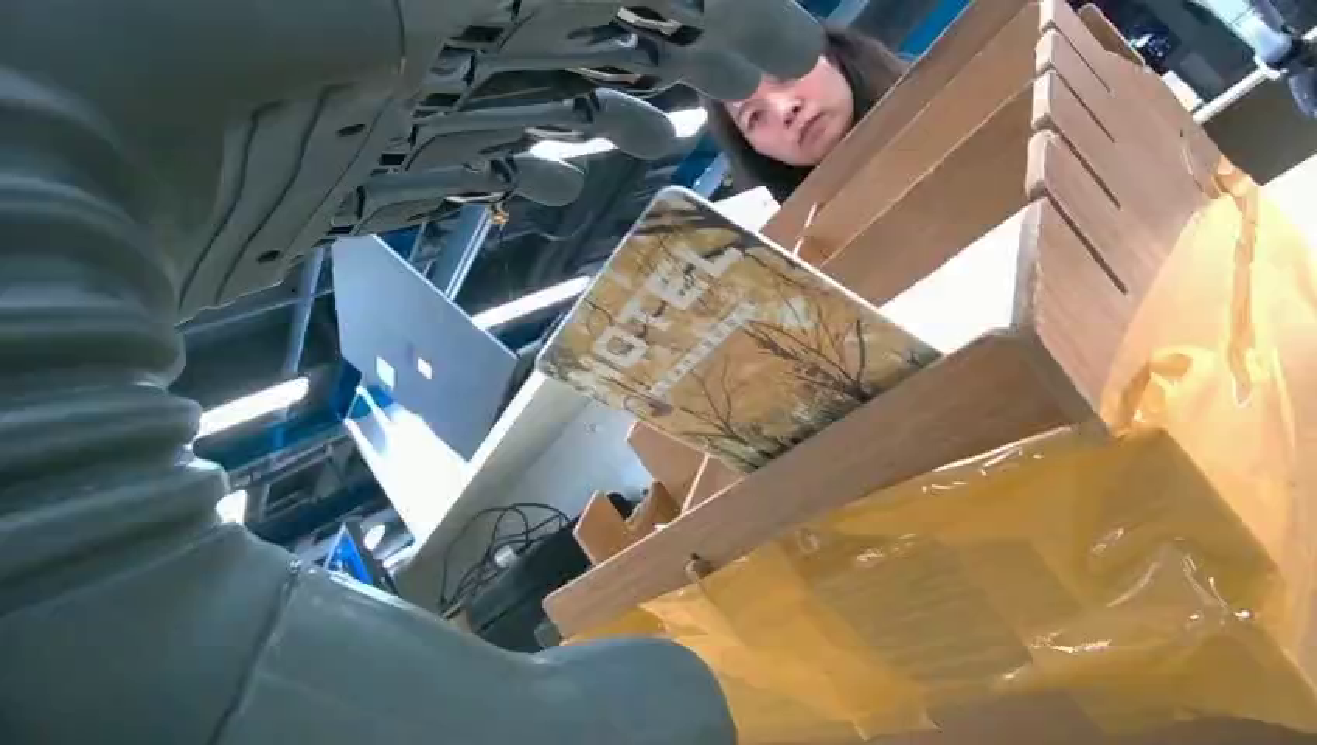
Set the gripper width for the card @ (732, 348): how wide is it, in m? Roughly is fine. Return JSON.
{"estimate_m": 0.04}

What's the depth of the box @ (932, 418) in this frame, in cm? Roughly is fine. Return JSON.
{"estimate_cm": 9}

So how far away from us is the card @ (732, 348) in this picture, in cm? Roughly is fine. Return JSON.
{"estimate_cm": 10}

